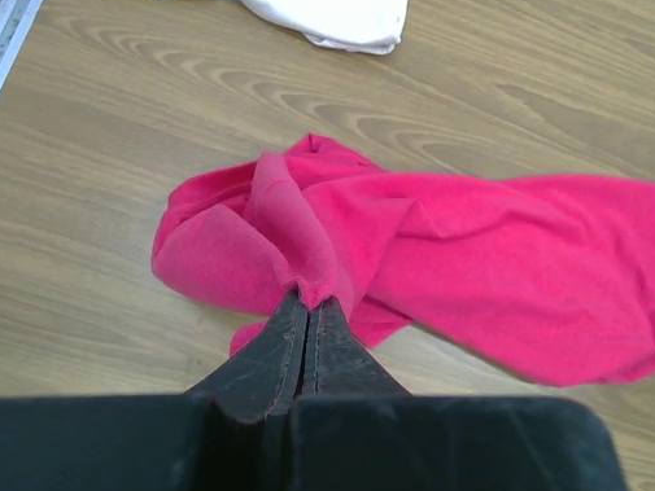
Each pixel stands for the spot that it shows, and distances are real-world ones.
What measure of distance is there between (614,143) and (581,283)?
14.0 centimetres

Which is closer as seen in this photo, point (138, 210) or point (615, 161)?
point (138, 210)

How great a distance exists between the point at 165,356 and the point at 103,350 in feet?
0.139

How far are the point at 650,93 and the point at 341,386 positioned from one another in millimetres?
500

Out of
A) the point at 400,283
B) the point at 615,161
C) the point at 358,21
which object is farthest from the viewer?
the point at 615,161

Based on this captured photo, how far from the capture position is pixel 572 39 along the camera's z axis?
44.7 centimetres

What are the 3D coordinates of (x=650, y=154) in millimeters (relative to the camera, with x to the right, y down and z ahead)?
(287, -81, 444)

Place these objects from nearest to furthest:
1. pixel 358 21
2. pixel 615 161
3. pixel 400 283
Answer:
pixel 400 283
pixel 358 21
pixel 615 161

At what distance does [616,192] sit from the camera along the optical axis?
41.3 centimetres

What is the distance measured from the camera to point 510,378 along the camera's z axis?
396 millimetres

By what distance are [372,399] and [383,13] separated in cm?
41.3

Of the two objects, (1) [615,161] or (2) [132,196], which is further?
(1) [615,161]

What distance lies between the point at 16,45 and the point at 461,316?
385 mm

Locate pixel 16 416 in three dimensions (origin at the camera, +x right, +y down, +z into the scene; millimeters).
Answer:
(-20, 11, 33)

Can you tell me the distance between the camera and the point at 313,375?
8.6cm

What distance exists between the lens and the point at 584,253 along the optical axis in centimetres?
39.8

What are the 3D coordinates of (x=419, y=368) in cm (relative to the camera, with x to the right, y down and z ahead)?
(7.0, 9.4, 38.5)

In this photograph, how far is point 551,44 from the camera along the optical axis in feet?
1.453

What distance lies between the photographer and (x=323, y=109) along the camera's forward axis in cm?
40.0

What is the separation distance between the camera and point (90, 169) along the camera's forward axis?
367 mm

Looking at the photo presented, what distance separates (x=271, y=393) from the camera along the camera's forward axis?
0.251 ft

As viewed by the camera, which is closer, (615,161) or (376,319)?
(376,319)

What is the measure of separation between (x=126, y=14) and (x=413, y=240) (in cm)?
27.6
